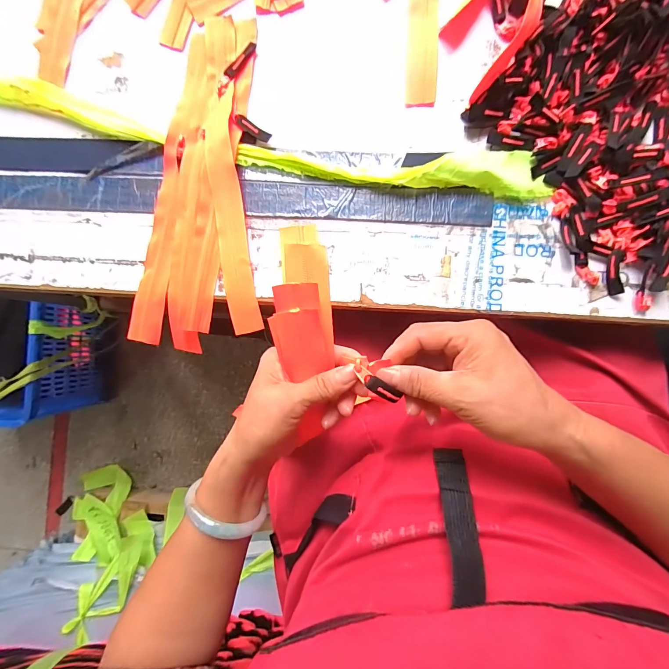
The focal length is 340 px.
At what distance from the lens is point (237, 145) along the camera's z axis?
36.2 centimetres

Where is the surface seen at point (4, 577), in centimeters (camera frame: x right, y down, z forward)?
(-89.1, 65.5, 90.9)

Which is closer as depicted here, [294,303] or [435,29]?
[294,303]

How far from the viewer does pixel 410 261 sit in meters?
0.354

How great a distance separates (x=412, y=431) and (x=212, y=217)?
12.13 inches

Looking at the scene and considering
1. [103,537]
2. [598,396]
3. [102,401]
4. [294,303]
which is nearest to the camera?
[294,303]

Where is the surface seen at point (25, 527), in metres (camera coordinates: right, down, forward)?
(-1.076, 0.671, 1.173)

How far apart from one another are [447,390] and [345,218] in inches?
8.59

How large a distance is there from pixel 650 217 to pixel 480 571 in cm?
34.2

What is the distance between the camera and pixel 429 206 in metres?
0.353

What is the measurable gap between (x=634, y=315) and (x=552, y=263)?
0.305 ft

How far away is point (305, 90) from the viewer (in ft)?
1.227

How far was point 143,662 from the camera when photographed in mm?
262

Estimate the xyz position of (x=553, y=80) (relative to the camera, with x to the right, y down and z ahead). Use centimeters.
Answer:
(21.6, -25.0, 33.2)

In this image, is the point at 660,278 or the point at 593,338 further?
the point at 593,338

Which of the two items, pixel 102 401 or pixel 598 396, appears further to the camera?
pixel 102 401

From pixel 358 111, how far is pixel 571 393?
382 mm

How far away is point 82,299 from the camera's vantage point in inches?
37.77

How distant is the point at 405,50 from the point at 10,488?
1738 mm

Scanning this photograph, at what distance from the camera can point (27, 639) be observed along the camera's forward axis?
85.1 cm

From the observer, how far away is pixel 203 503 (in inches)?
10.63

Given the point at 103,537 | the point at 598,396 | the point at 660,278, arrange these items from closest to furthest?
the point at 660,278
the point at 598,396
the point at 103,537

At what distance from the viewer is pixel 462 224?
1.147ft
